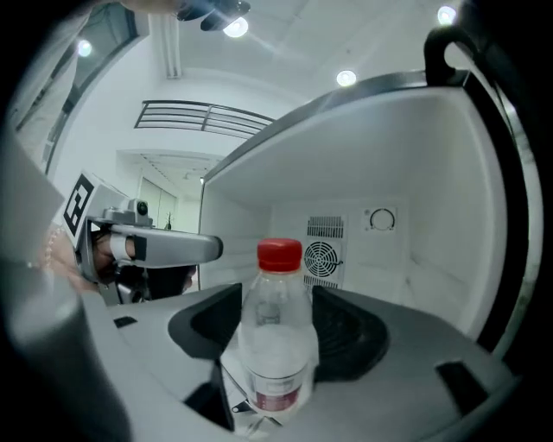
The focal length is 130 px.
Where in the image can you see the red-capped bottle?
(275, 329)

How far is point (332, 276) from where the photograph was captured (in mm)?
259

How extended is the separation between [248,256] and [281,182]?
0.761ft

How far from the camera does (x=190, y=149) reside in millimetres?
1920

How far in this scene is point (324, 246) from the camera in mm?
276

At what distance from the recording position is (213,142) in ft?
6.850

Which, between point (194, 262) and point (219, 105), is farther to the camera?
point (219, 105)

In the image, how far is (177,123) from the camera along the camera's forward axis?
1.898 meters

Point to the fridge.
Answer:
(406, 165)

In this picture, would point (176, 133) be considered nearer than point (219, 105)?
Yes

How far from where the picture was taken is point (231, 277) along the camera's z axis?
31.4 cm

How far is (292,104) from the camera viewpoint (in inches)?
126.52

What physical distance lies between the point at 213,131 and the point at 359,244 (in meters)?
3.190

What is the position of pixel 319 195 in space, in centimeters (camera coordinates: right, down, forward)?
(8.6, -5.3, 26.3)

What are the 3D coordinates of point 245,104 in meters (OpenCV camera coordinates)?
(-0.833, -3.004, 2.603)

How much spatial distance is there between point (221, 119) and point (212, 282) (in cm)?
331.0

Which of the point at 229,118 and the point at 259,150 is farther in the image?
the point at 229,118

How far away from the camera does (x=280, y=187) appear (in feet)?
0.790

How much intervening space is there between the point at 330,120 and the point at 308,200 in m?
0.241
